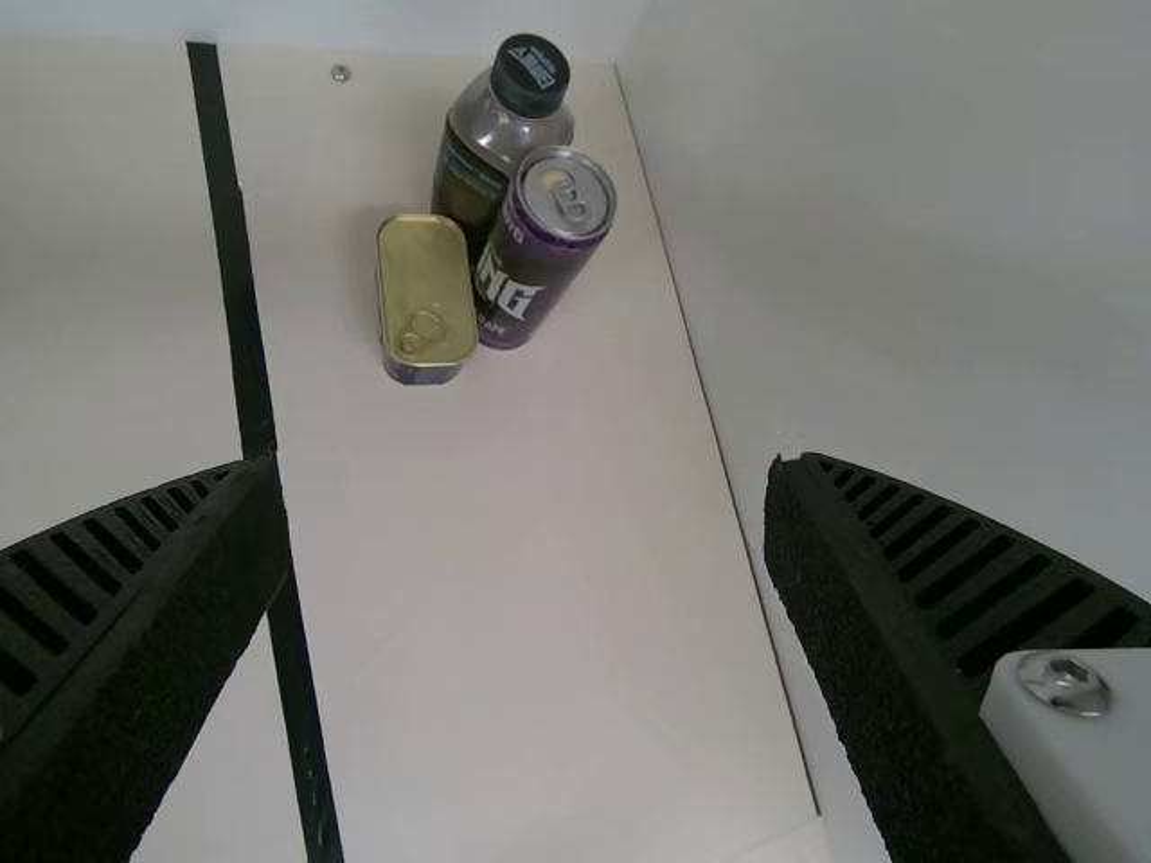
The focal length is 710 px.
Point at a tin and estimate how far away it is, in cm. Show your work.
Location: (428, 297)
Edge pixels: (379, 302), (472, 295)
Size in pixels = √((472 - 379)² + (302 - 295)²) = 93 px
Actual size ≈ 5.7 cm
Depth = focal length · actual size / size in pixels = 710 · 5.7 / 93 = 43.5 cm
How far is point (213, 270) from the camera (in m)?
0.441
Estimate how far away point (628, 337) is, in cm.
52.9
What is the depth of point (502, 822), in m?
0.410
